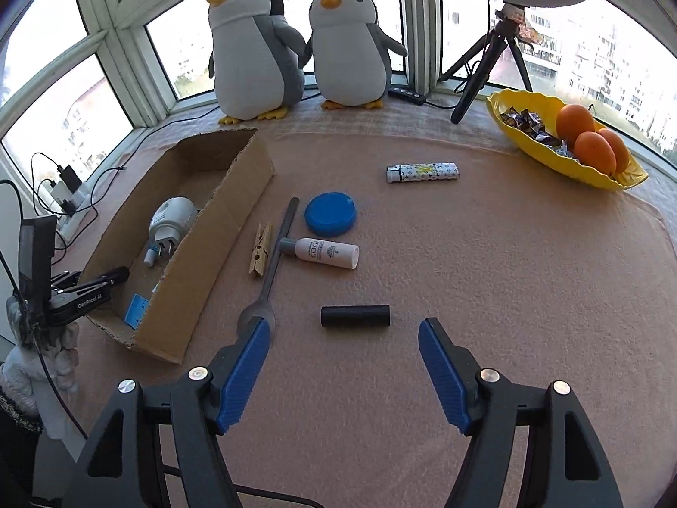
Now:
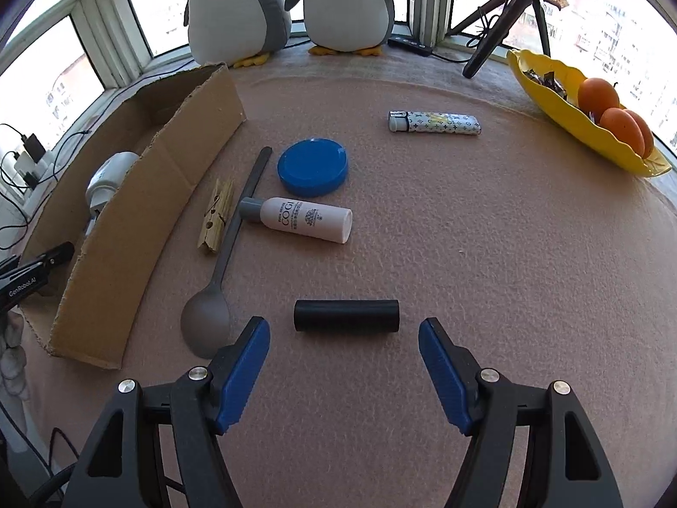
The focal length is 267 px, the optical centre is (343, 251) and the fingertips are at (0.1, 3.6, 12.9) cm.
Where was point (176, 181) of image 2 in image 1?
[229, 224]
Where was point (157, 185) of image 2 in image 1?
[216, 227]
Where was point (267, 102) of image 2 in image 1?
[290, 157]
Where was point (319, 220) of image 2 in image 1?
[336, 253]
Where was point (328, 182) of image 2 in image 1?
[341, 226]
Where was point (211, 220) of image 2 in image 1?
[258, 254]
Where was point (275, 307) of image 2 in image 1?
[308, 313]
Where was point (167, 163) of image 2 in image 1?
[223, 211]
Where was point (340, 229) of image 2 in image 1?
[350, 259]
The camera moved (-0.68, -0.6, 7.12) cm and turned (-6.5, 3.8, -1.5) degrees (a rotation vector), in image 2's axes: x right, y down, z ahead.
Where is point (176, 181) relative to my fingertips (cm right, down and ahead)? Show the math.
Match in image 1: (229, 224)
Lens distortion: too large to triangulate
Depth: about 16.1 cm
Right of the camera: about -12.1 cm
Down from the camera: about -5.1 cm
From the fingertips = (right, down, depth) - fingertips = (-12.1, -5.1, 16.1) - (0.1, 3.6, 12.9) = (-12.2, -8.7, 3.2) cm
Between the fingers? no
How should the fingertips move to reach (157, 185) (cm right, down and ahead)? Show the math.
Match in image 1: (216, 227)
Lens distortion: too large to triangulate
Depth: about 14.3 cm
Right of the camera: about -12.4 cm
Down from the camera: about -4.4 cm
From the fingertips = (right, down, depth) - fingertips = (-12.4, -4.4, 14.3) - (0.1, 3.6, 12.9) = (-12.5, -8.0, 1.4) cm
Between the fingers? no
